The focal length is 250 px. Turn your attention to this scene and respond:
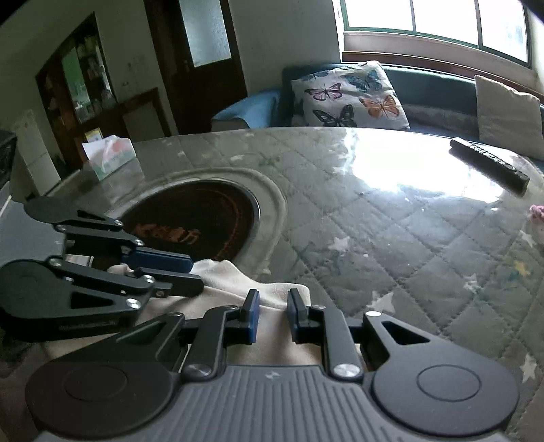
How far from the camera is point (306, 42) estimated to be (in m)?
1.405

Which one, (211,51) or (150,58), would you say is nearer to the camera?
(150,58)

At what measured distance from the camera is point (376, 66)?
1.184 m

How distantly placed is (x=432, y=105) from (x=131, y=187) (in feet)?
5.674

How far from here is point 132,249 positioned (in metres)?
0.169

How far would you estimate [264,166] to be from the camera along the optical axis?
14.47 inches

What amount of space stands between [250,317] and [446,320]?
148mm

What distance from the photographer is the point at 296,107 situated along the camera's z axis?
1.403 metres

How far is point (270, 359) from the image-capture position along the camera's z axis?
0.434 feet

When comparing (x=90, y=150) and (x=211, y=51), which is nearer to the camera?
(x=90, y=150)

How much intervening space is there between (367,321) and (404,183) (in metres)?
0.257

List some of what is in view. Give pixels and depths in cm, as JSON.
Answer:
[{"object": "tissue box", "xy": [109, 154], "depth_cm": 47.9}, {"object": "garment", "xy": [238, 278], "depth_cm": 18.1}, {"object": "butterfly-print cushion", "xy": [350, 97], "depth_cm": 121.1}]

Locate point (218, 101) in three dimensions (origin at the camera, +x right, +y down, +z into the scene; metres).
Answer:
(-0.509, -1.272, 2.101)

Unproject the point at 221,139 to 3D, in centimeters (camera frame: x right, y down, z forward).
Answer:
(-10.8, -20.3, 49.8)

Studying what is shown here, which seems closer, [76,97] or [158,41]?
[158,41]

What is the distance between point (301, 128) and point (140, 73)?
2.446 metres

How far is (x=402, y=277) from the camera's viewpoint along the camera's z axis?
0.184 meters

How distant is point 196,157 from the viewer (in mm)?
450
